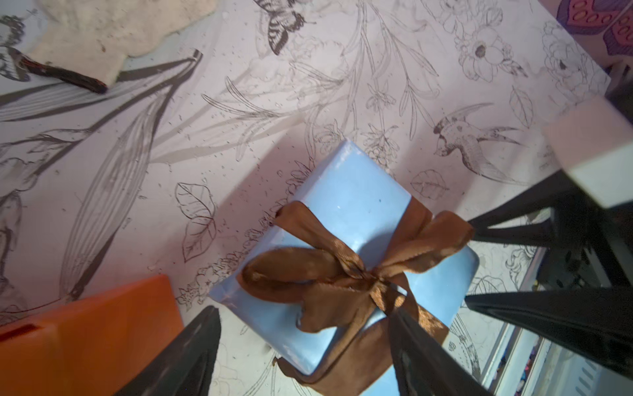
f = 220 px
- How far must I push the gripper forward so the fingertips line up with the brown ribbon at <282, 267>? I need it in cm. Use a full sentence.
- The axial distance from the jaws to the brown ribbon at <282, 267> is 3.1 centimeters.
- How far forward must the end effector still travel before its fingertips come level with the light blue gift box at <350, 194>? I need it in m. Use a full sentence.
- Along where the gripper points, the separation between its tips and the light blue gift box at <350, 194> is 0.071 meters.
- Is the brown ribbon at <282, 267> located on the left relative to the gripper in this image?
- yes
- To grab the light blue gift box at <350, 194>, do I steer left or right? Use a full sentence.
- Aligning the TCP with the light blue gift box at <350, 194> requires a shift to the right.
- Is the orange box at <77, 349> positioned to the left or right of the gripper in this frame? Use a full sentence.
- To bring the tool in line with the orange box at <77, 349>, nudge it left.
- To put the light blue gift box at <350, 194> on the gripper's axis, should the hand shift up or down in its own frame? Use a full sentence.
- For pointing at the light blue gift box at <350, 194>, the required vertical shift in the gripper's own frame is up.
